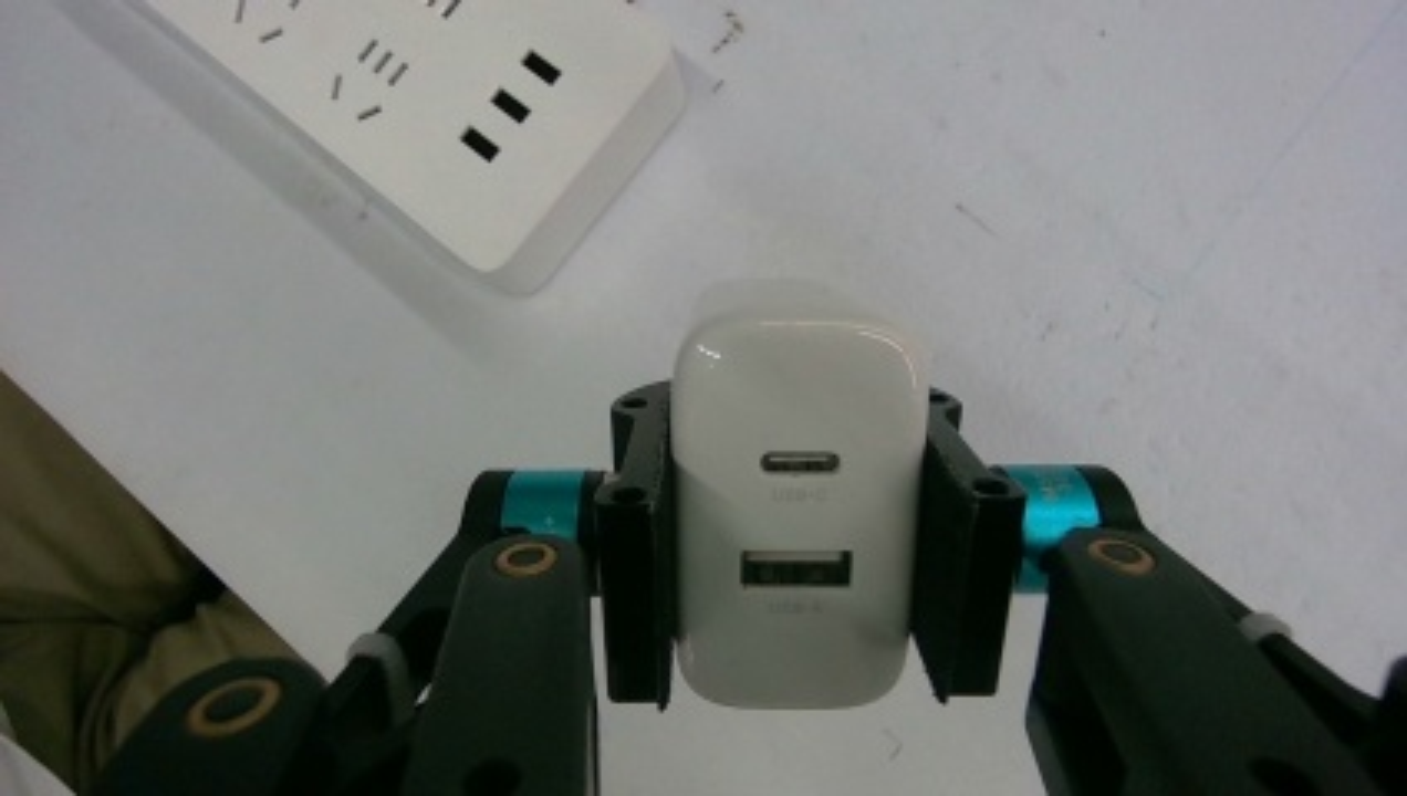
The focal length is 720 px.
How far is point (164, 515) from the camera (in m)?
0.237
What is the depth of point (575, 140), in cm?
20.1
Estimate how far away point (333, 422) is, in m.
0.233
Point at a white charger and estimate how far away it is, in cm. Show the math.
Position in the image: (798, 396)
Opposite edges: (678, 494), (917, 494)
Apparent size = 917 − 678 = 239 px
True size ≈ 3.0 cm
Distance from the camera = focal length × true size ÷ apparent size = 720 × 3.0 ÷ 239 = 9.0 cm
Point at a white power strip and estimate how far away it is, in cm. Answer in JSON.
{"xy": [489, 107], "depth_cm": 20.5}
